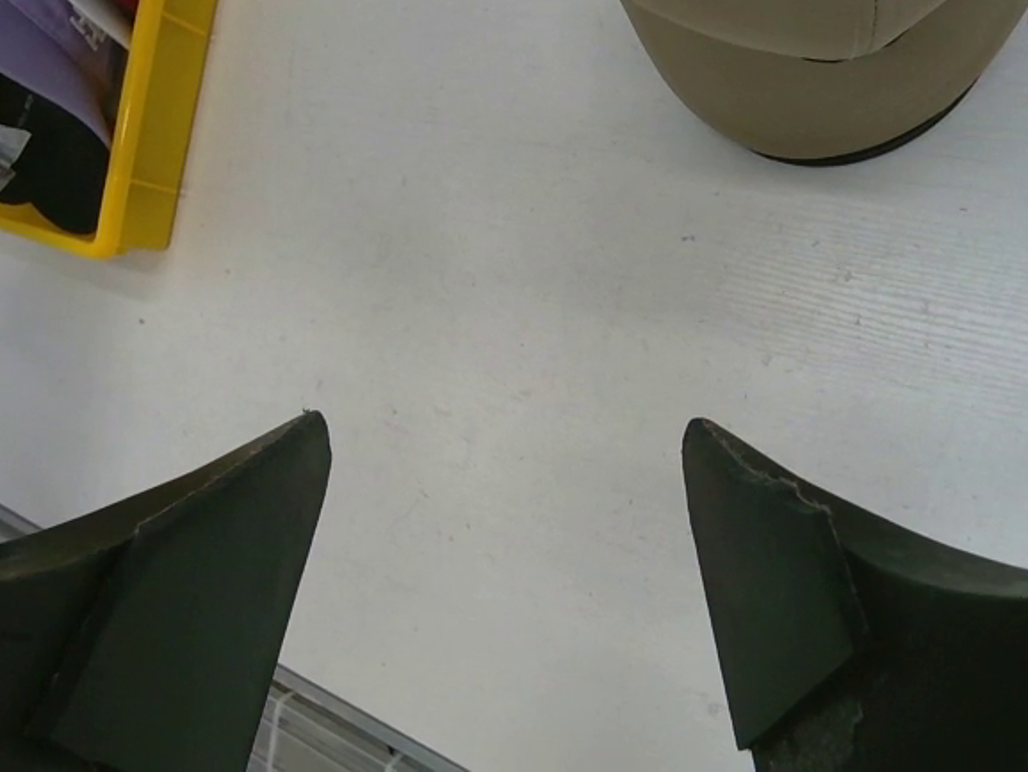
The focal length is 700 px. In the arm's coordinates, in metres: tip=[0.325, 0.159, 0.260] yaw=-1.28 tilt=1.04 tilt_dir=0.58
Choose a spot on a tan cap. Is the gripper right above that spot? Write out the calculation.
Tan cap: pixel (815, 36)
Going straight down, the gripper lands at: (727, 420)
Error right in the picture ≈ 0.060 m
Error up in the picture ≈ 0.116 m
Picture right, in the arm's axes = (cos(yaw), sin(yaw)) = (cos(-1.28), sin(-1.28)) = (0.287, -0.958)
Picture up, in the arm's axes = (-sin(yaw), cos(yaw)) = (0.958, 0.287)
Move = error right × picture right + error up × picture up = 0.060 × (0.287, -0.958) + 0.116 × (0.958, 0.287) = (0.128, -0.024) m
New position = tip + move = (0.325, 0.159) + (0.128, -0.024) = (0.453, 0.135) m
Length of the move = √(0.128² + (-0.024)²) = 0.130 m
Lined up (within 0.02 m)? 0.130 ≥ 0.02, so no
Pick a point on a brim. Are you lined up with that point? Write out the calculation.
Brim: pixel (788, 107)
Going straight down, the gripper lands at: (727, 420)
Error right in the picture ≈ 0.041 m
Error up in the picture ≈ 0.137 m
Picture right, in the arm's axes = (cos(yaw), sin(yaw)) = (cos(-1.28), sin(-1.28)) = (0.287, -0.958)
Picture up, in the arm's axes = (-sin(yaw), cos(yaw)) = (0.958, 0.287)
Move = error right × picture right + error up × picture up = 0.041 × (0.287, -0.958) + 0.137 × (0.958, 0.287) = (0.143, 0.000) m
New position = tip + move = (0.325, 0.159) + (0.143, 0.000) = (0.468, 0.159) m
Length of the move = √(0.143² + 0.000²) = 0.143 m
Lined up (within 0.02 m)? 0.143 ≥ 0.02, so no
